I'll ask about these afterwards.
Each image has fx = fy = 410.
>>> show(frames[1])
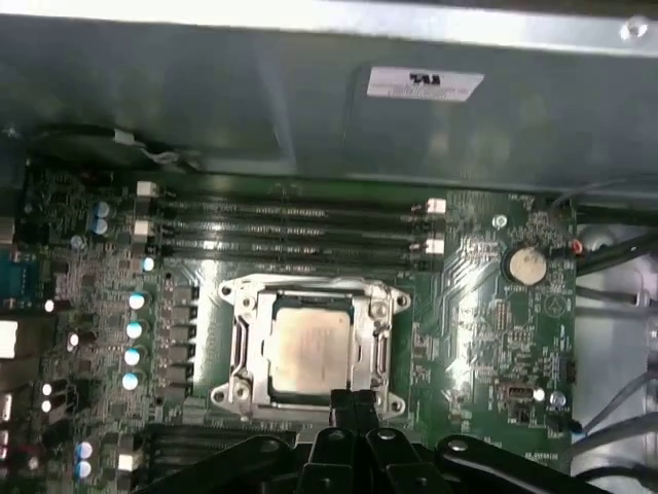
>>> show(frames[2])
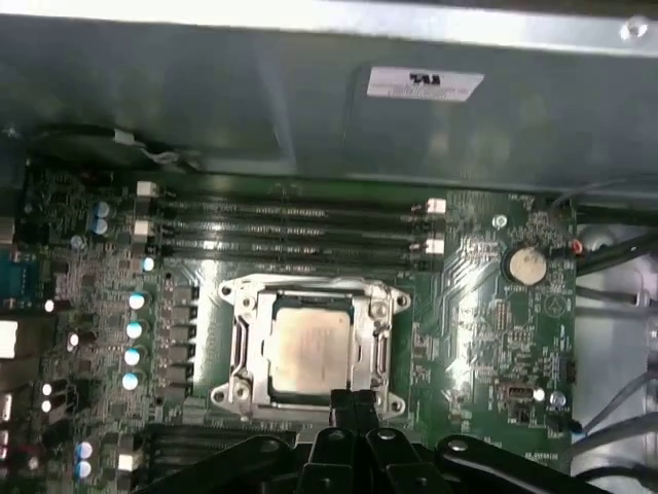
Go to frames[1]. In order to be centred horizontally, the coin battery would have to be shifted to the left.
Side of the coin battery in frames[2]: right.
